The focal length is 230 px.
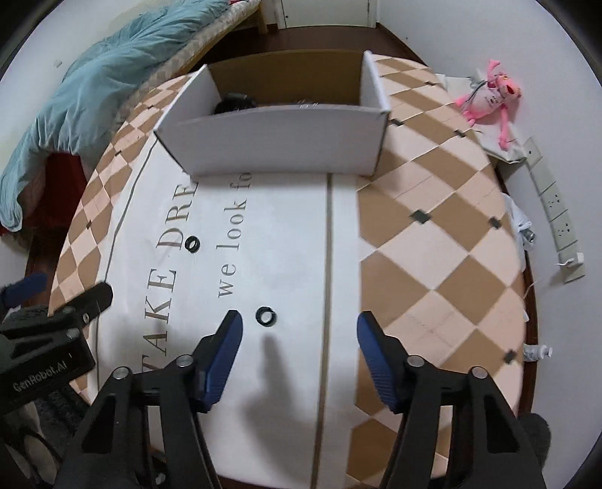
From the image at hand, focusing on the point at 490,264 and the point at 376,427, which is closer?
the point at 376,427

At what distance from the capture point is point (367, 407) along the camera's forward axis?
0.422 ft

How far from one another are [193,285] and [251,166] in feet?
0.367

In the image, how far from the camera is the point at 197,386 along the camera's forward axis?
0.066 m

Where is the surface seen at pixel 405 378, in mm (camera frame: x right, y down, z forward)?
(38, 44, 68)

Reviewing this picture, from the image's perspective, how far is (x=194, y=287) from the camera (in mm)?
169

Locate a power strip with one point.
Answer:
[557, 214]

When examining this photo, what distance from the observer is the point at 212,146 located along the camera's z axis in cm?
16.5

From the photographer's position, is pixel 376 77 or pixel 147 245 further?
pixel 147 245

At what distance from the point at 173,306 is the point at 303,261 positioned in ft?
0.365

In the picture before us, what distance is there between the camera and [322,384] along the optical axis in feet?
0.452

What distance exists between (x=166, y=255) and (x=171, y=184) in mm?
81

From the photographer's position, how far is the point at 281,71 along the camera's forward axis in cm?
19.2

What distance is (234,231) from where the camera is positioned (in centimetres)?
18.1

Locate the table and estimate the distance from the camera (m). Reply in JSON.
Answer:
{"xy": [444, 233], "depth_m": 0.162}

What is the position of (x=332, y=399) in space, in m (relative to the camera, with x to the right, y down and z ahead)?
(0.022, 0.096, 0.133)

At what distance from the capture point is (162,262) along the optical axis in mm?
179

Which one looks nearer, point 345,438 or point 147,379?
point 147,379

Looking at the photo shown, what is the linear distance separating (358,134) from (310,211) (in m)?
0.070
